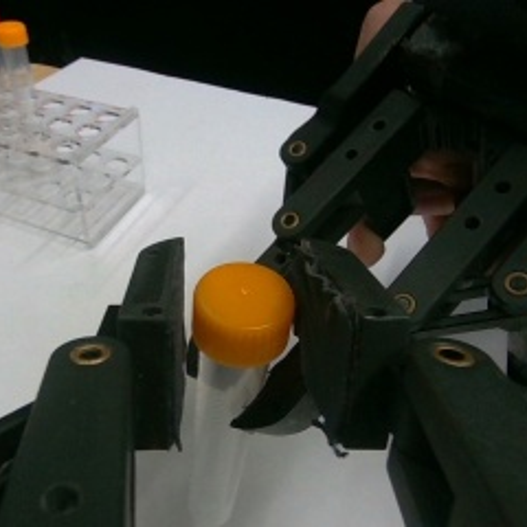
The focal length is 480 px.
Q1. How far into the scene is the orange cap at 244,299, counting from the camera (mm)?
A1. Looks like 91 millimeters.

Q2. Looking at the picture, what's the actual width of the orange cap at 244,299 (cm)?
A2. My estimate is 1.8 centimeters.

